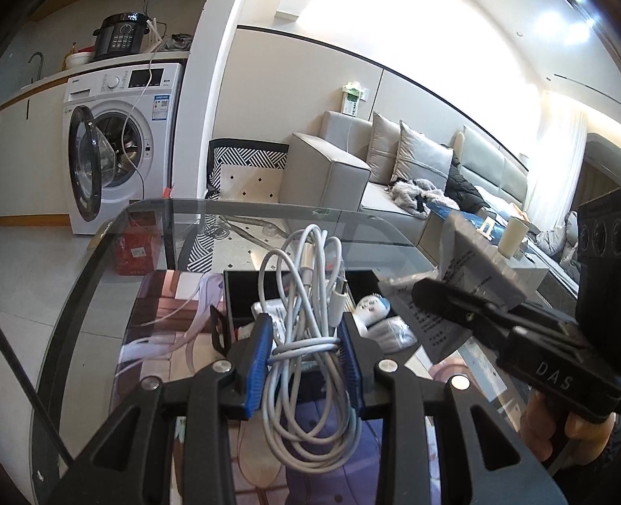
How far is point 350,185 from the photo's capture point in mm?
969

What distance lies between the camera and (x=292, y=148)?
4.662ft

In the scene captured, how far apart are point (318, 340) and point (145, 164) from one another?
1.122 meters

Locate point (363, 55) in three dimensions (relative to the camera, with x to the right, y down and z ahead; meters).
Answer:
(0.380, -1.380, 1.270)

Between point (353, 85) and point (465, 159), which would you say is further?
point (465, 159)

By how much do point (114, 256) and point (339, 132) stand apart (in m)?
1.468

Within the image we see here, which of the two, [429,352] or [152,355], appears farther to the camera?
[152,355]

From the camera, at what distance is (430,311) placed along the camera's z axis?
0.414 feet

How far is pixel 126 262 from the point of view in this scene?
0.977 feet

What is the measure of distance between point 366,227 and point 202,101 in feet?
2.768

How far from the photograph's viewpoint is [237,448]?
0.499ft

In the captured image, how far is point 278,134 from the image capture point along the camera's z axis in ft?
4.857

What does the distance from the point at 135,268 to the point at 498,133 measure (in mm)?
3135

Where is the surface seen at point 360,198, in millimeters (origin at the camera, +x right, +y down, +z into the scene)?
(218, -233, 1030)

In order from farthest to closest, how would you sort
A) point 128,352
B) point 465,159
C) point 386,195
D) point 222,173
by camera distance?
point 465,159, point 222,173, point 386,195, point 128,352

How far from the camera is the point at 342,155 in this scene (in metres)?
1.055

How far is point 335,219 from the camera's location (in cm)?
64.8

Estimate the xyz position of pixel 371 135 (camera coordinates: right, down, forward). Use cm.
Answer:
(40.1, -76.4, 144.0)

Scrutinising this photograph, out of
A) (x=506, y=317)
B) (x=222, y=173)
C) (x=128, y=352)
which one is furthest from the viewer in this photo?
(x=222, y=173)

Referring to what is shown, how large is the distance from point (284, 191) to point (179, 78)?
0.990 metres

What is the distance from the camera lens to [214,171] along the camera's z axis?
4.831 ft

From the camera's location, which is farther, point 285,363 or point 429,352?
point 429,352

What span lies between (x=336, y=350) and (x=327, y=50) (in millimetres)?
1762
